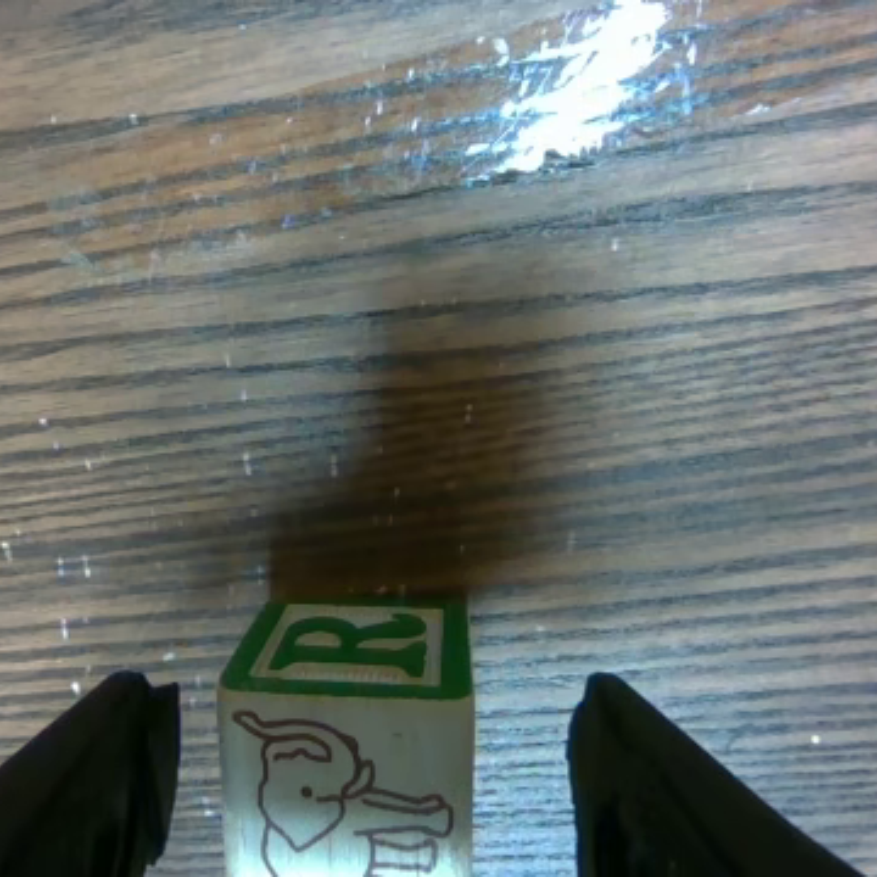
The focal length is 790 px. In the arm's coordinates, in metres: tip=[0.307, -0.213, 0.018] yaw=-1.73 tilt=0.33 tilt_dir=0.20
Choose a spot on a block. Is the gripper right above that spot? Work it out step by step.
Block: pixel (347, 683)
Spot straight below the gripper: (337, 721)
Offset right in the image: about 0.002 m
Offset up in the image: about 0.006 m
Image right, in the arm's axes = (cos(yaw), sin(yaw)) = (cos(-1.73), sin(-1.73)) = (-0.159, -0.987)
Image up, in the arm's axes = (-sin(yaw), cos(yaw)) = (0.987, -0.159)
Move = offset right * image right + offset up * image up = 0.002 * (-0.159, -0.987) + 0.006 * (0.987, -0.159) = (0.006, -0.003) m
Goal = tip + move = (0.307, -0.213) + (0.006, -0.003) = (0.313, -0.216) m
Distance to move = sqrt(0.006^2 + (-0.003)^2) = 0.007 m
Lined up (within 0.02 m)? 0.007 < 0.02, so yes
